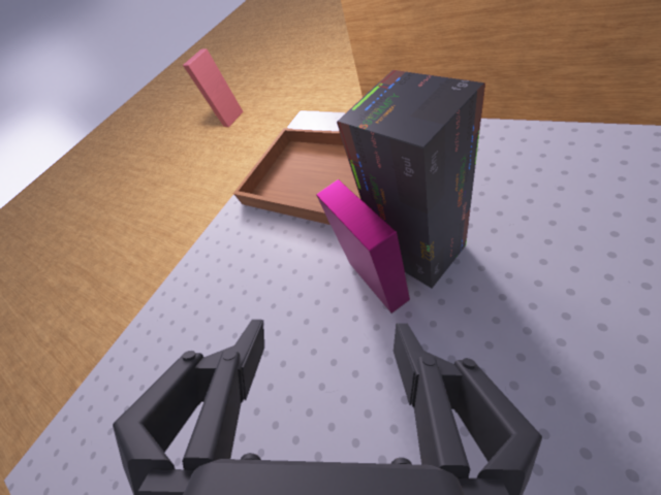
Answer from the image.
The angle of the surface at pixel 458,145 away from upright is 0 deg.
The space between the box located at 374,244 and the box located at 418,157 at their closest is 10 mm.
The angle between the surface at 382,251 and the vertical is 0 deg.
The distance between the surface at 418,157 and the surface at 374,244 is 85 mm.
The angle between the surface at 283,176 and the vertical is 90 deg.
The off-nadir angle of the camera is 38 deg.
